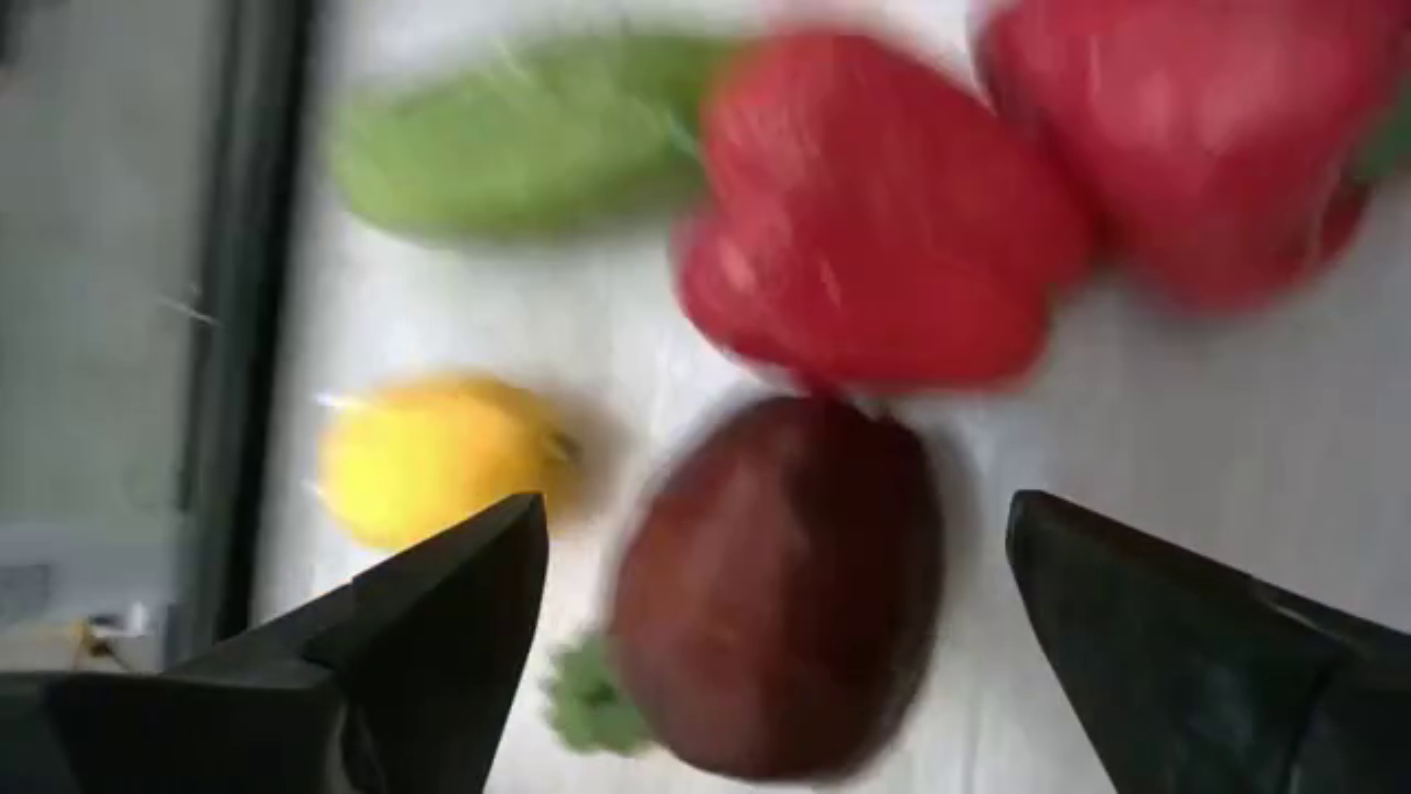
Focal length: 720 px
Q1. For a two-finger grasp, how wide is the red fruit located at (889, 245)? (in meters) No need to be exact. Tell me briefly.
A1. That'd be about 0.07 m.

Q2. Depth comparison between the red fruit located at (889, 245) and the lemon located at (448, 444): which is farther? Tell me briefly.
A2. Probably the lemon.

